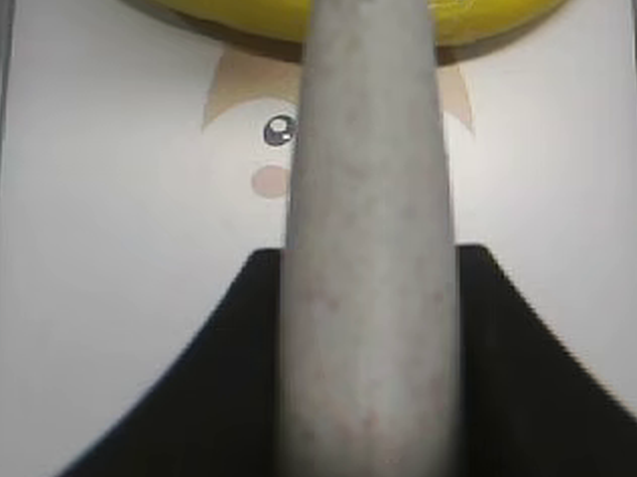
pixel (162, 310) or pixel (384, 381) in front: Pixel (384, 381).
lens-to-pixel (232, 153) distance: 32.4 centimetres.
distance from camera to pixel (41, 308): 31.9 centimetres.
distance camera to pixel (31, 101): 32.6 centimetres.
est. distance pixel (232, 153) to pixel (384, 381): 23.6 centimetres.
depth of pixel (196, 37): 32.8 centimetres.
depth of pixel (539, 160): 32.4 centimetres.
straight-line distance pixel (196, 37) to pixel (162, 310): 9.0 centimetres.
